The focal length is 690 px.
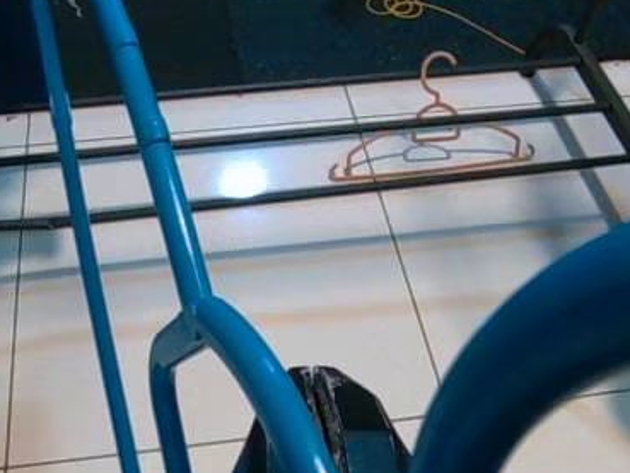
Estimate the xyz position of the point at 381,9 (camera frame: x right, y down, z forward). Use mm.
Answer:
(123, -428, 1370)

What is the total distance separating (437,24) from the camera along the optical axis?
1357 millimetres

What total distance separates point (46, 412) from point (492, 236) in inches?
26.95

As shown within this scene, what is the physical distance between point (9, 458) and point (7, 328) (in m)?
0.181

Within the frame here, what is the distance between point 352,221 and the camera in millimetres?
1064

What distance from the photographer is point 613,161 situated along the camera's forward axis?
983mm

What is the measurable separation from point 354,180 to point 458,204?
0.165m

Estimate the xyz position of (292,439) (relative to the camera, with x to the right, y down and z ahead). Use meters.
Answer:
(-0.002, 0.021, 0.071)

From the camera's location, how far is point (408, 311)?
3.194 feet

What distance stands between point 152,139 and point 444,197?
1.014 metres

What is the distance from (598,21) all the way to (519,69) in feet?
1.085

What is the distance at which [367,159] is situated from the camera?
1.140m

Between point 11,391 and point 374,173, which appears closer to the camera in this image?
point 11,391

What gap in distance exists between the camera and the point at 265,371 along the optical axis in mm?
79

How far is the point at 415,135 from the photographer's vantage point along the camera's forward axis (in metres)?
1.183

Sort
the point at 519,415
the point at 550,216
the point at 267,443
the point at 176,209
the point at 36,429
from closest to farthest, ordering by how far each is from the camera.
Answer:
the point at 519,415 < the point at 267,443 < the point at 176,209 < the point at 36,429 < the point at 550,216

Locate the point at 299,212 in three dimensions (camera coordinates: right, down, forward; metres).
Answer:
(-0.025, -0.035, 1.064)

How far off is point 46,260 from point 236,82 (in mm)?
458

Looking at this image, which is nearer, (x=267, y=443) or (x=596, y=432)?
(x=267, y=443)

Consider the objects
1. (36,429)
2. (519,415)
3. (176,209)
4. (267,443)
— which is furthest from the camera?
(36,429)

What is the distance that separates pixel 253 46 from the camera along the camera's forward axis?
1.268m

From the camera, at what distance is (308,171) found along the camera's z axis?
1.114 metres
